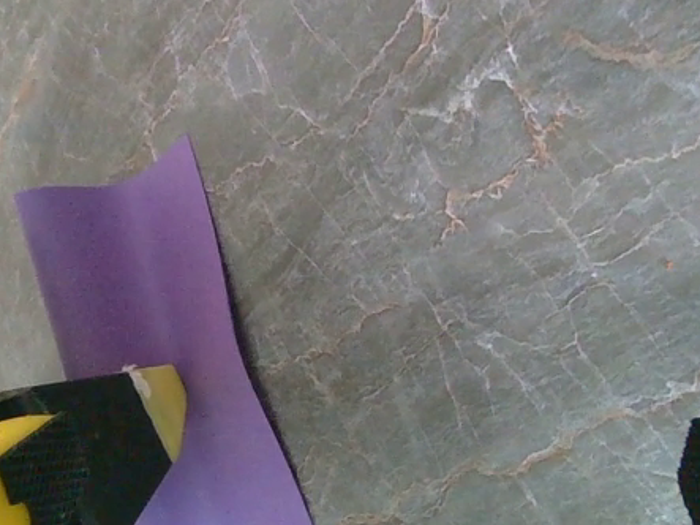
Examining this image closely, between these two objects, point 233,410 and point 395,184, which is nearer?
point 395,184

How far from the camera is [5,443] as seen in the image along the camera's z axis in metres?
0.084

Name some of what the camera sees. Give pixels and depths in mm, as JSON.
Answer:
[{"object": "sheet", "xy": [136, 269], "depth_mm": 272}]

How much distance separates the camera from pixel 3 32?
341 millimetres

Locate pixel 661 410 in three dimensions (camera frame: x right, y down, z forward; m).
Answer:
(0.072, 0.034, 0.141)

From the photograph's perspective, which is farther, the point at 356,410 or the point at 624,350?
the point at 356,410

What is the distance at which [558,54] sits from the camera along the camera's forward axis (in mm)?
148

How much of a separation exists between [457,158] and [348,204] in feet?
0.135

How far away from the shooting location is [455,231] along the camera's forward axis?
171 mm

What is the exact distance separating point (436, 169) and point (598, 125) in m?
0.046

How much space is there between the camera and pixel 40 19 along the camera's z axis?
314mm

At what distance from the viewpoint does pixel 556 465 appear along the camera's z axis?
0.520 ft

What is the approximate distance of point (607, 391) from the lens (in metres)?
0.149

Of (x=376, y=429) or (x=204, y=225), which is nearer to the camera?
(x=376, y=429)

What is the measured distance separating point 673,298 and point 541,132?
0.051 m

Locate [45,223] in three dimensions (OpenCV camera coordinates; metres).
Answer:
(-0.153, -0.020, 0.315)

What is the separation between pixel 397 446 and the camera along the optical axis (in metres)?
0.190

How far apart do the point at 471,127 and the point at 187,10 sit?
0.137 metres
